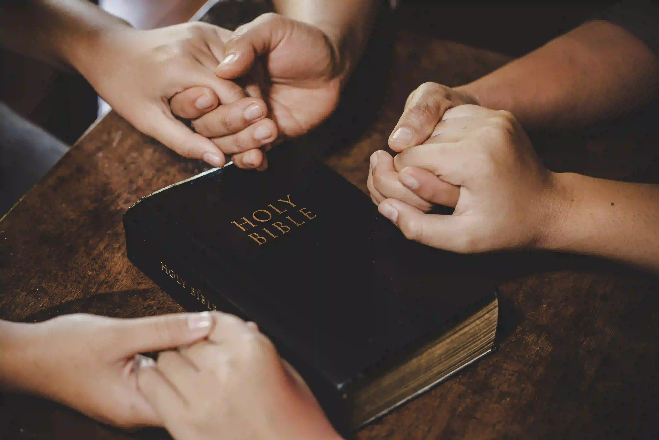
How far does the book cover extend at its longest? 225 mm.
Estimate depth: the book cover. 382 mm.
